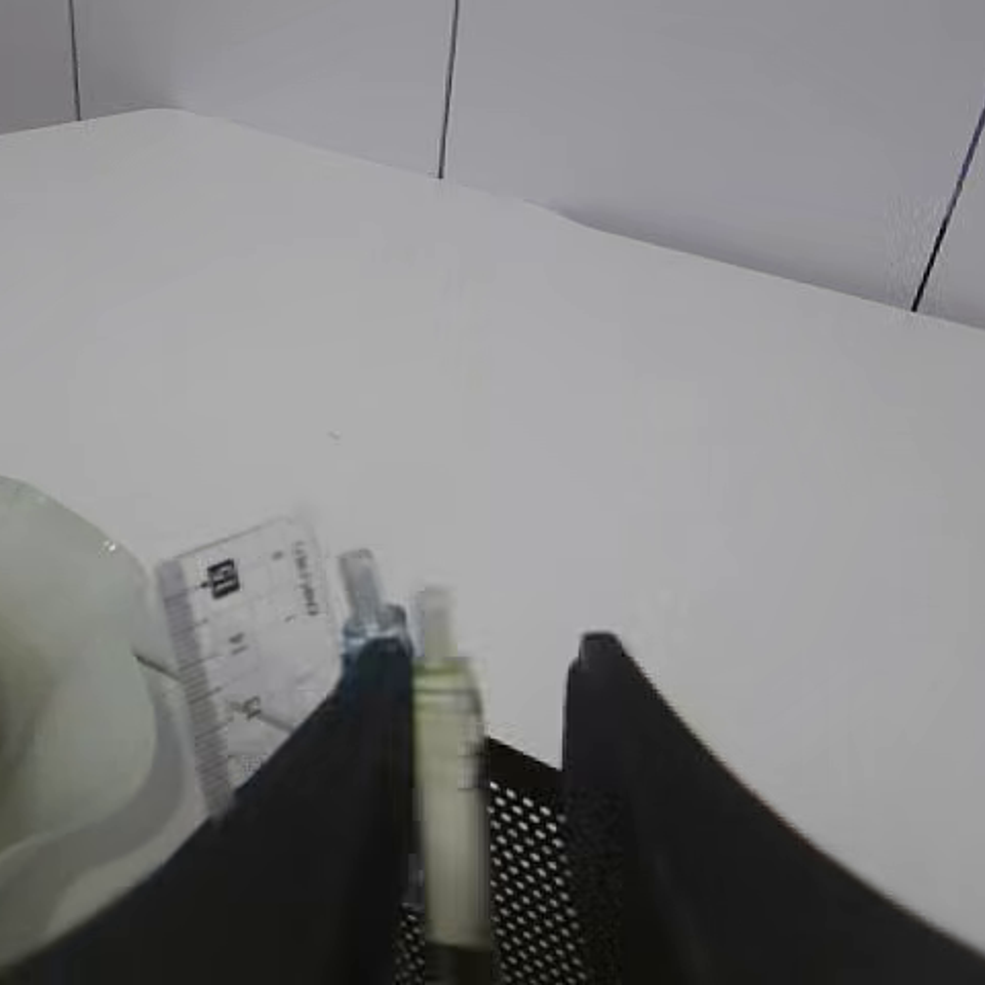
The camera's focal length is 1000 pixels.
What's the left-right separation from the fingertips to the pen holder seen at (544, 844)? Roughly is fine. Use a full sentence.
The left/right displacement of the pen holder seen at (544, 844) relative to the tool tip is 1cm to the right.
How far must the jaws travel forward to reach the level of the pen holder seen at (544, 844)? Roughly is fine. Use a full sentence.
Depth-wise, along the approach, the pen holder seen at (544, 844) lies in front of the fingers by 3cm.
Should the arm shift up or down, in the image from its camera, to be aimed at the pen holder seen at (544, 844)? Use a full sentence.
To aim directly at the pen holder seen at (544, 844), the end effector must shift, in its own camera frame, down.
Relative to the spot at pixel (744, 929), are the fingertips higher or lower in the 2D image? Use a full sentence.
The fingertips are higher in the 2D image.
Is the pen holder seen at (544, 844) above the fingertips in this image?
No.
